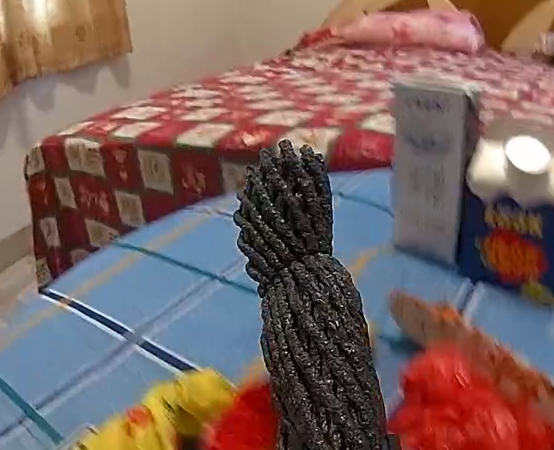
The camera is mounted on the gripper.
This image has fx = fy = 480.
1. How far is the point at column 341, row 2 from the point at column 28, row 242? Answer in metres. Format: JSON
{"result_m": 2.00}
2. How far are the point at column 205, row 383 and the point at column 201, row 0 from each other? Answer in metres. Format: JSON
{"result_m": 2.74}
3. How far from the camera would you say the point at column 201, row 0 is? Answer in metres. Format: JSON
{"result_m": 2.54}
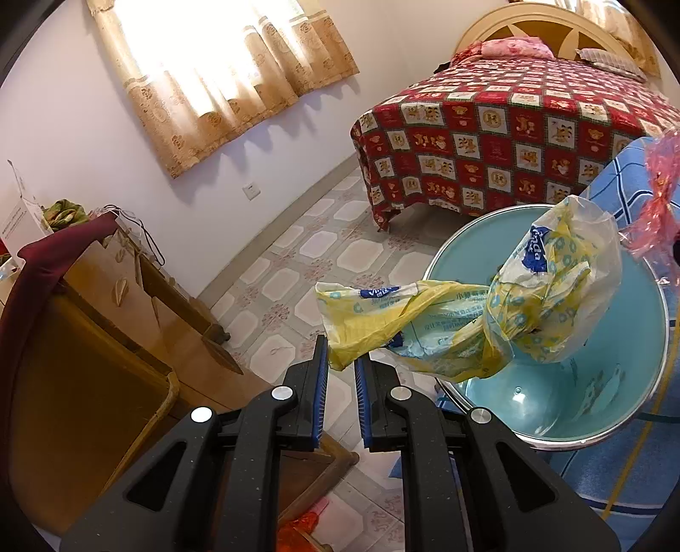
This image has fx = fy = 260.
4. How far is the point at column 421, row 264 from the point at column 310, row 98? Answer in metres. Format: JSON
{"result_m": 1.36}
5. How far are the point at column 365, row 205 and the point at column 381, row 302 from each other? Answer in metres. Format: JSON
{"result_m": 1.44}
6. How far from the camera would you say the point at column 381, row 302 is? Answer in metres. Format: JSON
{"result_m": 0.11}
